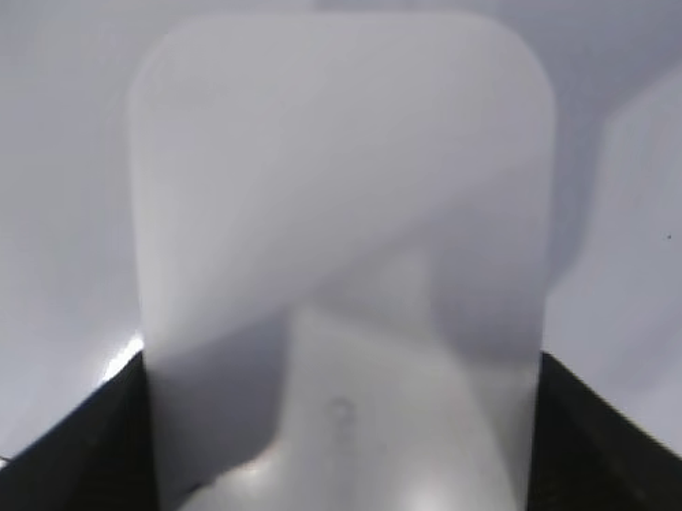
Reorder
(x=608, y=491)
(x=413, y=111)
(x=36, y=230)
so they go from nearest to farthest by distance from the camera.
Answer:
(x=608, y=491)
(x=413, y=111)
(x=36, y=230)

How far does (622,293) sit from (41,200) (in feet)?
0.552

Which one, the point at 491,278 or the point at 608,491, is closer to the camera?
the point at 608,491

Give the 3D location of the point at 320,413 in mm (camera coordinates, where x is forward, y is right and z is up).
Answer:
(109, -3, -26)

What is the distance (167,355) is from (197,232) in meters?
0.020

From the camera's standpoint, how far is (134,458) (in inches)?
3.80

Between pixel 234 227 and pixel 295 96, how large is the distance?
2.2 centimetres

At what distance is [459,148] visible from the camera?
102 mm

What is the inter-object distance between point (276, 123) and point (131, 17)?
90mm

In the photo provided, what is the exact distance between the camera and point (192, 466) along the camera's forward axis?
110mm

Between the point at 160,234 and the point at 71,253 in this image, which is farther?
the point at 71,253

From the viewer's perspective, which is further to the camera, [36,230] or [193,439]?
[36,230]

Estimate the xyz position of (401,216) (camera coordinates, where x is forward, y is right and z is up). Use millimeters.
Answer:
(103, 9, 6)

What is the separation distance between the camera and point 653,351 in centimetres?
20.9

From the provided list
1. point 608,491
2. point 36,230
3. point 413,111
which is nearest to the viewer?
point 608,491

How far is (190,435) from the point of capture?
109 millimetres

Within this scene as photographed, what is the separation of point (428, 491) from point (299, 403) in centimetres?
2.6

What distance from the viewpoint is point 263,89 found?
3.88 inches

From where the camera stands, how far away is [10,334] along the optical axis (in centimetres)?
19.7

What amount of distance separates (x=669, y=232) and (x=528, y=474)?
11.7 cm

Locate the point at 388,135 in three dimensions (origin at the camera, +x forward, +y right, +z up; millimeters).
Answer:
(101, 7, 18)

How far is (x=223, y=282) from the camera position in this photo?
104 millimetres

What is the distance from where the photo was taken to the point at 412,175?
0.335 feet
